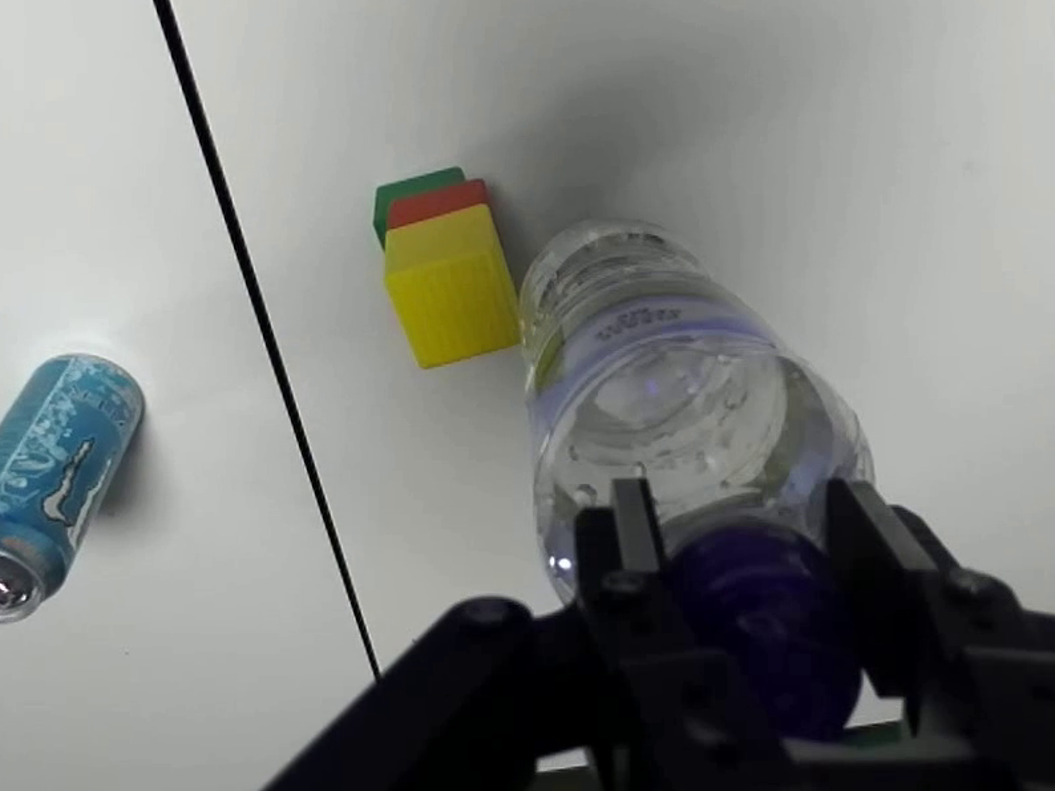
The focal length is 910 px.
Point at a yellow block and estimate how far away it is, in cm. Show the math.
Pixel: (452, 290)
Edge pixels: (430, 220), (468, 356)
Size in pixels = √((468 − 430)² + (356 − 220)²) = 141 px
True size ≈ 6.4 cm
Distance = focal length × true size ÷ size in pixels = 910 × 6.4 ÷ 141 = 41.3 cm
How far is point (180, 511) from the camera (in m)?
0.638
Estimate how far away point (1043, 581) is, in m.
0.785
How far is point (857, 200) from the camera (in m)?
0.553
